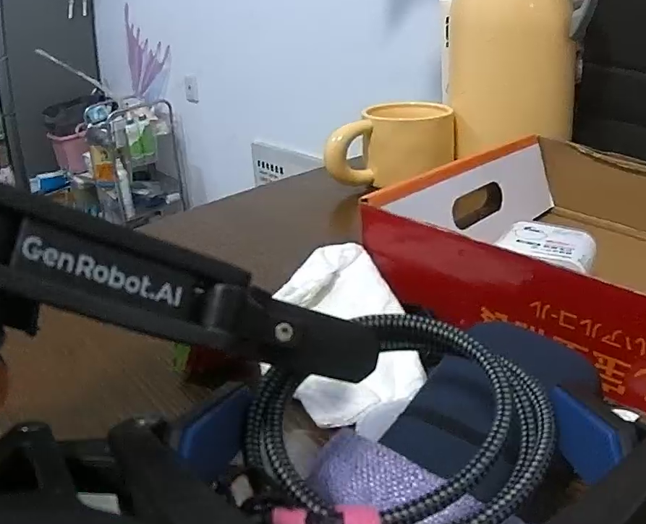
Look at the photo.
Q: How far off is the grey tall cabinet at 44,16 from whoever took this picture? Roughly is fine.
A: I'd estimate 2.29m.
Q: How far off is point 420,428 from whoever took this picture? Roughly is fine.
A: I'd estimate 0.19m.
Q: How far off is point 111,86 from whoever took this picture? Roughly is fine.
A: I'd estimate 2.43m.
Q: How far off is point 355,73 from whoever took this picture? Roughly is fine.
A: I'd estimate 1.06m.
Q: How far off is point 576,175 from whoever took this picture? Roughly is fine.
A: I'd estimate 0.43m.
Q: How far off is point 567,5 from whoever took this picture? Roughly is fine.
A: I'd estimate 0.46m.
